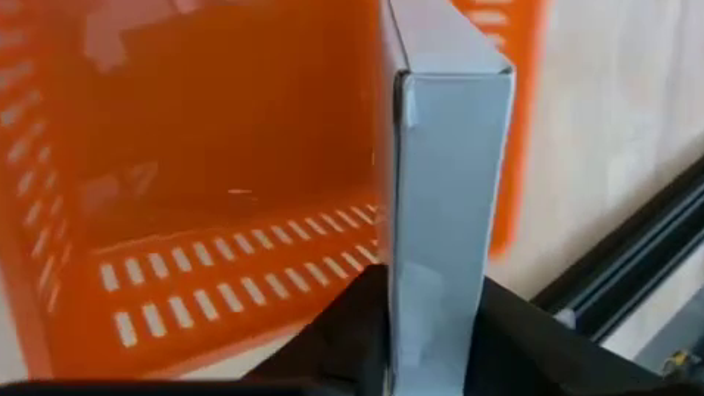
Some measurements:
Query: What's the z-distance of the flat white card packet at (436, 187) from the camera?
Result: About 6.6 centimetres
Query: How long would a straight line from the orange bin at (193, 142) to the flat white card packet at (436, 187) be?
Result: About 11.3 centimetres
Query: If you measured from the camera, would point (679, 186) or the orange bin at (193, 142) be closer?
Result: The orange bin at (193, 142)
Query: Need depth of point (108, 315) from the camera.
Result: About 13.6 centimetres
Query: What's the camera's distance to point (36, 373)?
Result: About 12.3 centimetres
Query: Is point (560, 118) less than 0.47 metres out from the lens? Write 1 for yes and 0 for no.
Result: 1
